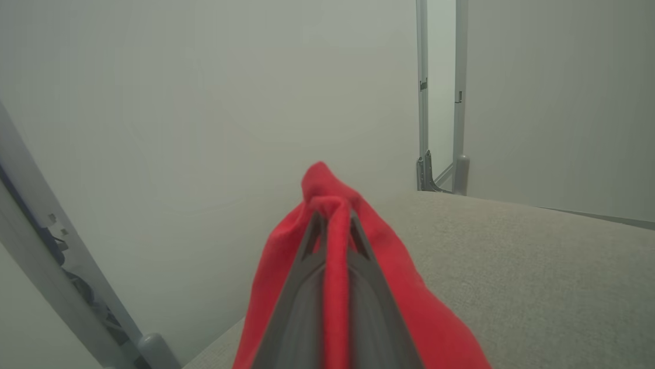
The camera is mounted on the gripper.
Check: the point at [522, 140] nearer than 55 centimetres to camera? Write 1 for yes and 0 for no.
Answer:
0
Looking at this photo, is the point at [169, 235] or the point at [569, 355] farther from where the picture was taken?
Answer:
The point at [169, 235] lies farther out.
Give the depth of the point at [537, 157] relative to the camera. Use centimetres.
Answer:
Close to 83.8 centimetres.
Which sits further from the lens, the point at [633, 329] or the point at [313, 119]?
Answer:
Probably the point at [313, 119].
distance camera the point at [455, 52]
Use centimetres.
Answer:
I'd estimate 86.3 centimetres.
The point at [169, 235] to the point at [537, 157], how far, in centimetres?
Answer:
Roughly 99.3 centimetres.
